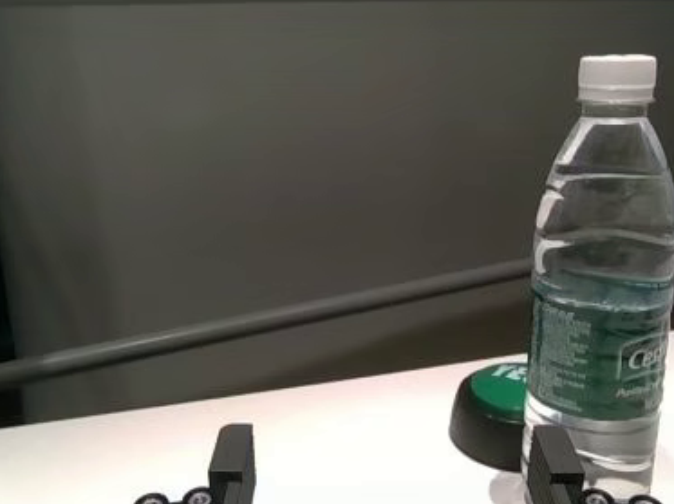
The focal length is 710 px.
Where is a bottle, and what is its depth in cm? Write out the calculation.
Pixel: (608, 210)
Opposite edges: (533, 272), (672, 280)
Apparent size = √((672 - 533)² + (280 - 272)²) = 139 px
True size ≈ 5.9 cm
Distance = focal length · true size / apparent size = 710 · 5.9 / 139 = 30.1 cm
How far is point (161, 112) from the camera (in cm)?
83.8
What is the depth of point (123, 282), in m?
0.872
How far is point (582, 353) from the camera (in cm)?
31.7
